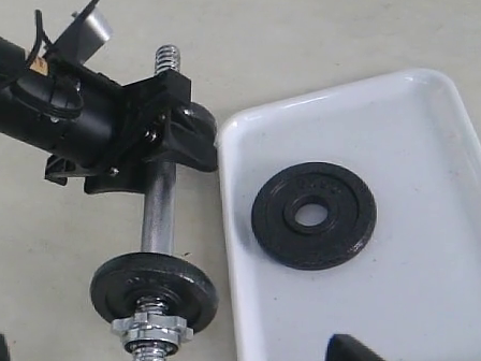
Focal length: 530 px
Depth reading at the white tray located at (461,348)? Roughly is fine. 34cm
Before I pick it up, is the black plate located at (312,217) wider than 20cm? no
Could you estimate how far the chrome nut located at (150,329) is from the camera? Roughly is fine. 28cm
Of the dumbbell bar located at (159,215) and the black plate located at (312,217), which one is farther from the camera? the black plate
